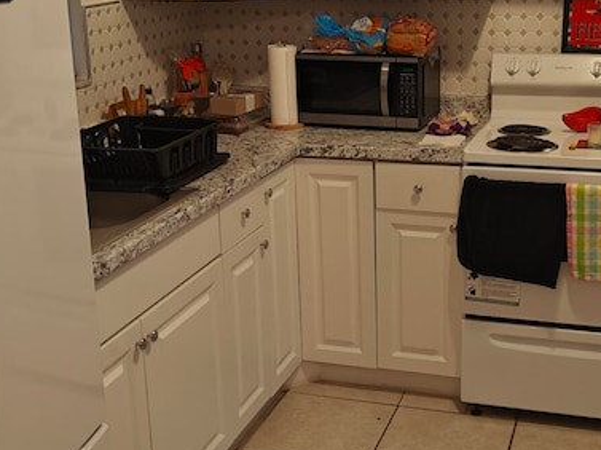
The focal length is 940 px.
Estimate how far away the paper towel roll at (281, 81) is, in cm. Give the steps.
Edge pixels: (281, 44), (284, 129)
Actual size: about 31.0 cm
Size in the image = sqrt((284 - 281)^2 + (129 - 44)^2) = 85 px
Depth = focal length * actual size / size in the image = 940 * 31.0 / 85 = 342.8 cm
